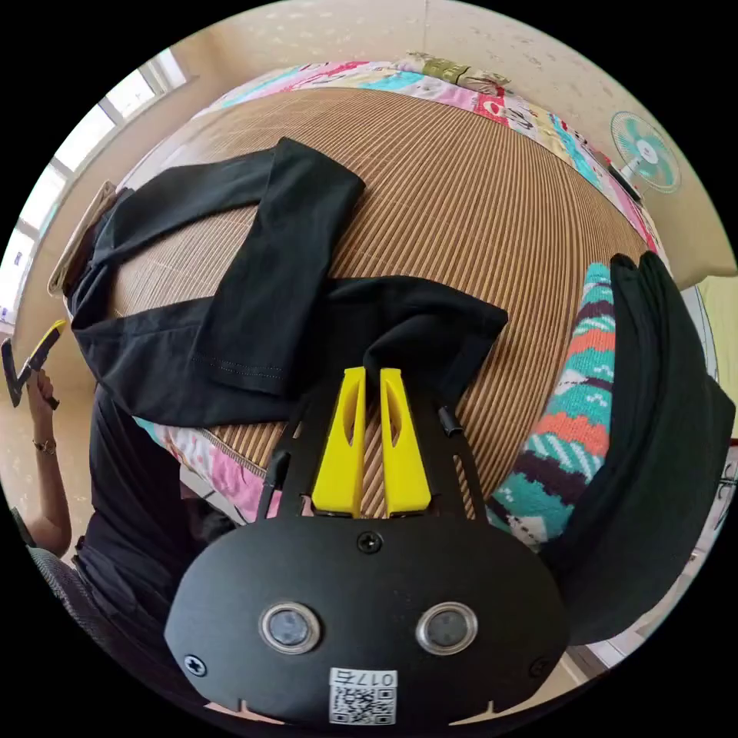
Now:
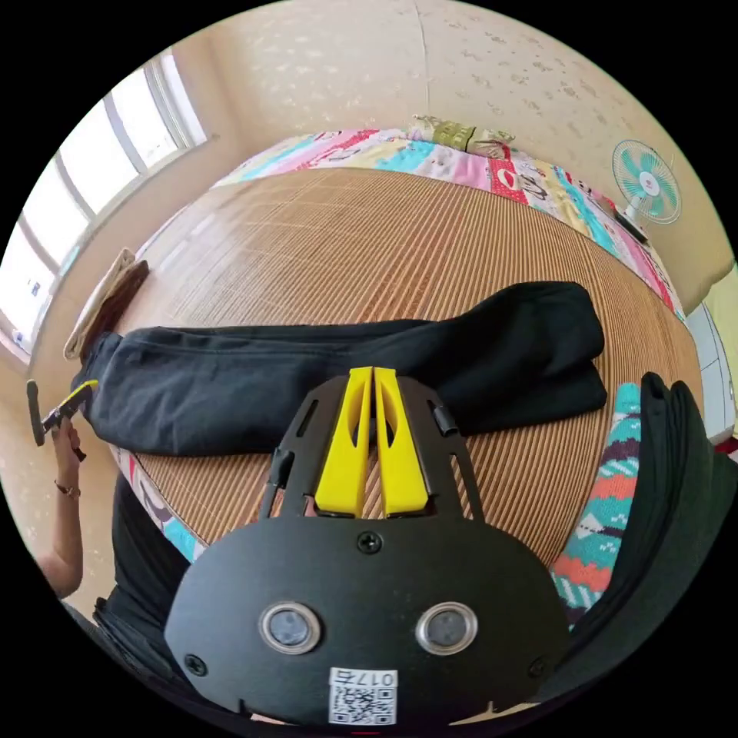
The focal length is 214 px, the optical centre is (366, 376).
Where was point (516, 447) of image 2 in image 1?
[467, 279]
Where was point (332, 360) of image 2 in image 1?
[292, 204]
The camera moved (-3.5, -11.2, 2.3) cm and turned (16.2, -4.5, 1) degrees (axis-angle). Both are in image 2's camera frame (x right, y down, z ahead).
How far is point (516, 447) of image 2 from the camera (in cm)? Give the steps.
Match in image 1: (467, 279)
Lens distortion: too large to triangulate
Estimated depth ≈ 17.4 cm
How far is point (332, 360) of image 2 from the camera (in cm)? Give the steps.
Match in image 1: (292, 204)
Lens distortion: too large to triangulate
Estimated depth ≈ 21.1 cm
